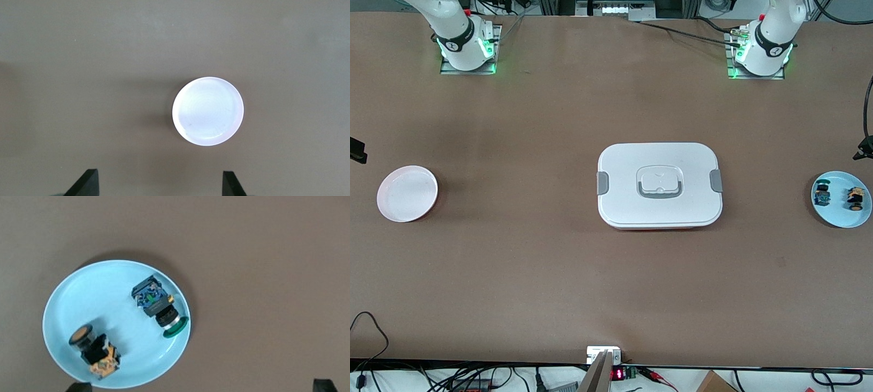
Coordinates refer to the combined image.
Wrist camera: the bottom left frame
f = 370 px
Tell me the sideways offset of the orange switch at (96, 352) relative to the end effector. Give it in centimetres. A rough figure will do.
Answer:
left 16 cm
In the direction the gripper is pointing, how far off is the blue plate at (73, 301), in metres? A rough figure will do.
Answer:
~0.31 m
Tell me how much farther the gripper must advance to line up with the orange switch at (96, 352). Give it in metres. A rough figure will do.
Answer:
~0.30 m
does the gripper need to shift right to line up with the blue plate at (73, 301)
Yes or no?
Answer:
no
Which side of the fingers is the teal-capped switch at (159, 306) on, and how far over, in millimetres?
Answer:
left 77 mm
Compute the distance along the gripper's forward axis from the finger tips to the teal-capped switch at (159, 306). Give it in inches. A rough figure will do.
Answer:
~12 in
